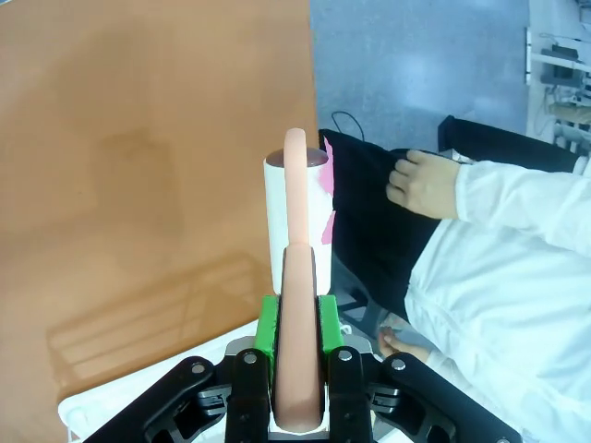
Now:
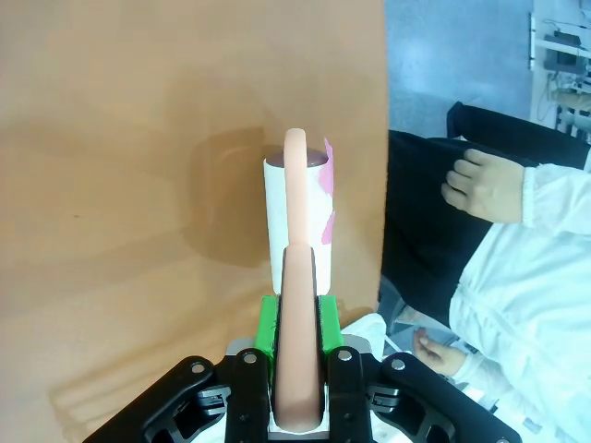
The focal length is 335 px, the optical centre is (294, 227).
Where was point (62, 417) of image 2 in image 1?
[55, 357]
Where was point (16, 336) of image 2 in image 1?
[28, 283]
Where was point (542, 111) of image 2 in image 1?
[539, 125]
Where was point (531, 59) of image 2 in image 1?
[527, 73]
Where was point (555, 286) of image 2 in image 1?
[497, 284]
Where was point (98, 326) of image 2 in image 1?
[89, 279]
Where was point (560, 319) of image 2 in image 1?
[501, 315]
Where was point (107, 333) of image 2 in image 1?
[95, 286]
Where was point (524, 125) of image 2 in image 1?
[511, 138]
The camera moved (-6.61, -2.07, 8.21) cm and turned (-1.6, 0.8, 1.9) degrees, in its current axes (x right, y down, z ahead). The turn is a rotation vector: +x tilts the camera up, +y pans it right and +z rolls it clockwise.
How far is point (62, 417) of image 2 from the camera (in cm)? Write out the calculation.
Match in image 1: (55, 357)
Lens distortion: too large to triangulate
Depth ≈ 21.6 cm
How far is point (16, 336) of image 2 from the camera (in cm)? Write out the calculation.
Match in image 1: (28, 283)
Lens distortion: too large to triangulate
Depth ≈ 17.1 cm
